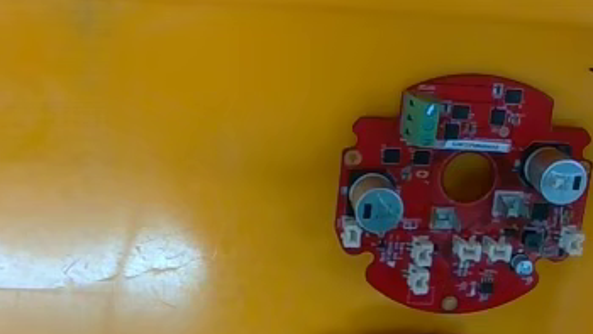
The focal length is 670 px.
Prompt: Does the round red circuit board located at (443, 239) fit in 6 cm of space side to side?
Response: no

